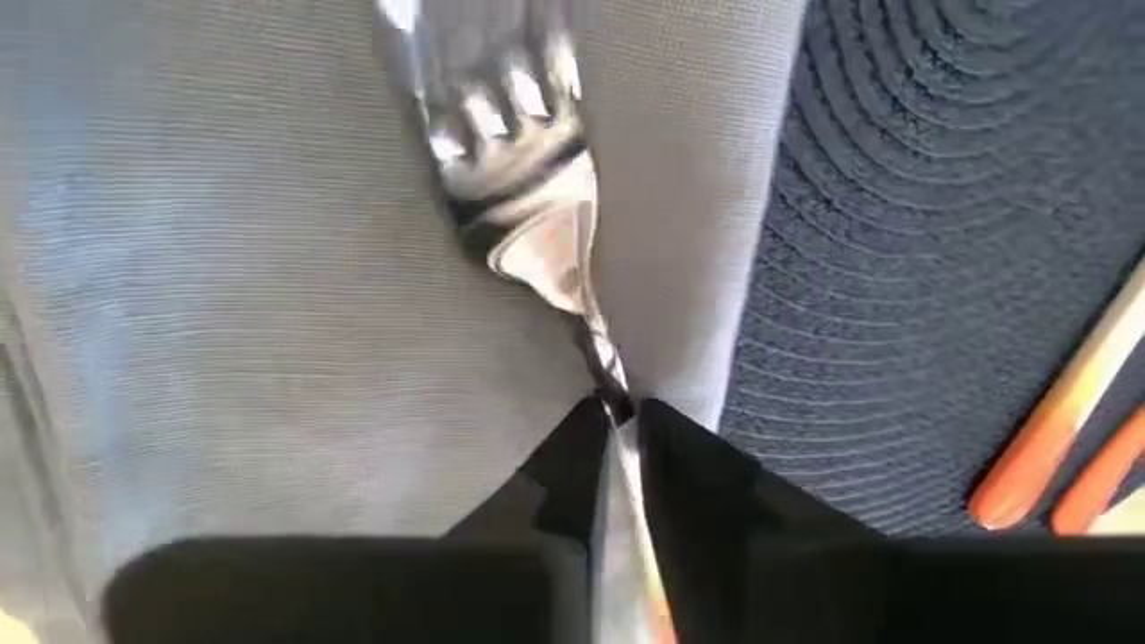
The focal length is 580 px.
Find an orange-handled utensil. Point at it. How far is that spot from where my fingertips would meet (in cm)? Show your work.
Where the fingertips would meet: pixel (630, 428), depth ≈ 11.0 cm
Orange-handled utensil: pixel (1008, 492), depth ≈ 16.5 cm
Forward = object depth - fingertip depth = 16.5 - 11.0 = 5.5 cm
Right of the fingertips ≈ 11.4 cm
Down from the fingertips ≈ 2.8 cm
Total distance = √(forward² + right² + down²) = √(5.5² + 11.4² + 2.8²) = 13.0 cm
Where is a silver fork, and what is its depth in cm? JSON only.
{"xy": [491, 74], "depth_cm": 7.8}
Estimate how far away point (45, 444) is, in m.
0.083
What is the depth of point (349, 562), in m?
0.034
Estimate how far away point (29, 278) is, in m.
0.074
